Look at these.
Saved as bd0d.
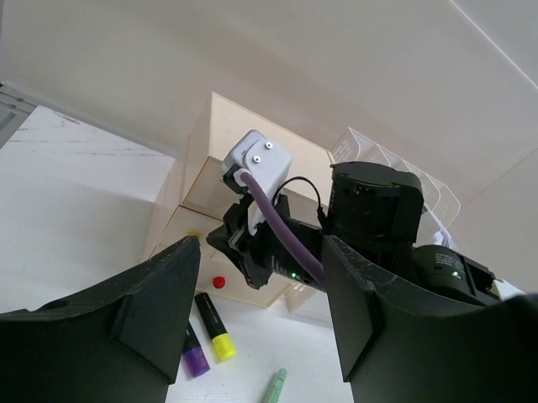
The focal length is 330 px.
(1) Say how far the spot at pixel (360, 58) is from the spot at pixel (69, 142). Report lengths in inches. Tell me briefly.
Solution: Best guess: 22.8 inches.
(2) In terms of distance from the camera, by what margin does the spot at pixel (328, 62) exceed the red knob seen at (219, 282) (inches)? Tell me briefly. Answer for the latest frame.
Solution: 6.2 inches more distance.
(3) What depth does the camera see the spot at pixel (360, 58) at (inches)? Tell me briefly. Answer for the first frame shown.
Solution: Somewhere near 26.0 inches.
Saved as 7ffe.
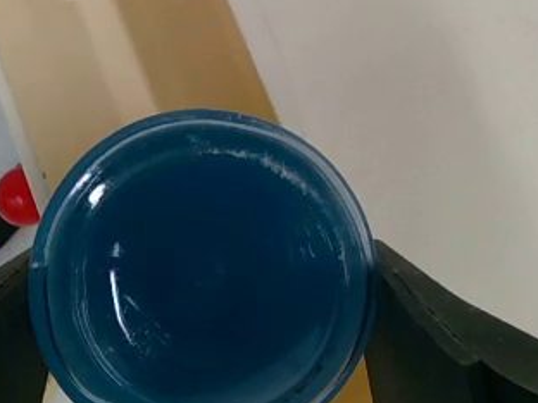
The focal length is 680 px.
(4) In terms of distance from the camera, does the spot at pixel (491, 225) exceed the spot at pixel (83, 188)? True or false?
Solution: True.
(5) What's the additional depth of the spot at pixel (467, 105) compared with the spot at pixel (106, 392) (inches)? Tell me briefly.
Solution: 3.7 inches more distance.
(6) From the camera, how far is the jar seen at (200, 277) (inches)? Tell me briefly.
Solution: 5.1 inches.
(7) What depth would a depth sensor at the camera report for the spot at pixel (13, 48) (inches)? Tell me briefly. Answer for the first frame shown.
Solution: That's 22.6 inches.
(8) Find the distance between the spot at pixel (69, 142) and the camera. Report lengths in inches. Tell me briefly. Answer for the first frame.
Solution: Roughly 23.1 inches.
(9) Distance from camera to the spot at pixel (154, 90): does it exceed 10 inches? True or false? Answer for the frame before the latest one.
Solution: True.
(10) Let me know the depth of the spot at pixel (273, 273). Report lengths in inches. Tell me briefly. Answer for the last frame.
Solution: 5.2 inches, roughly.
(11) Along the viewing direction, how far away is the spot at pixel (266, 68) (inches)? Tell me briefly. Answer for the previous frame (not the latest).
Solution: Close to 25.6 inches.
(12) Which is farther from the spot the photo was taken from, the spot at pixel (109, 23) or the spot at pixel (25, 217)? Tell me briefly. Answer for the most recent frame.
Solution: The spot at pixel (25, 217) lies farther out.
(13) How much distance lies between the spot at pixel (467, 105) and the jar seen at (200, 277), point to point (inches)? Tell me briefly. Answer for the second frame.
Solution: approx 4.8 inches
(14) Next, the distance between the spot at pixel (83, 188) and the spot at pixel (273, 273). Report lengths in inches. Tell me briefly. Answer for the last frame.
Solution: Close to 1.5 inches.
